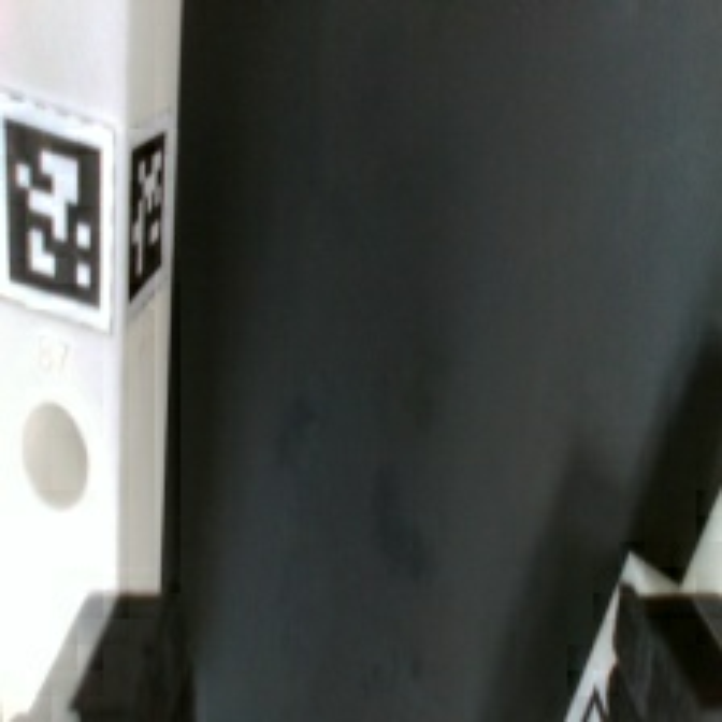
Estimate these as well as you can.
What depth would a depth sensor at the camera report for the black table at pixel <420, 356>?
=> approximately 145 millimetres
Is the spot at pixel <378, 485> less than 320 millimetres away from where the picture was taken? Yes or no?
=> yes
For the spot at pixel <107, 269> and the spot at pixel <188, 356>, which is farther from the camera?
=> the spot at pixel <188, 356>
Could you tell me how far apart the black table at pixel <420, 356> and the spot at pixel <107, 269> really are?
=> approximately 80 millimetres
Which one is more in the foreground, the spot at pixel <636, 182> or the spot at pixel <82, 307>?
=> the spot at pixel <82, 307>
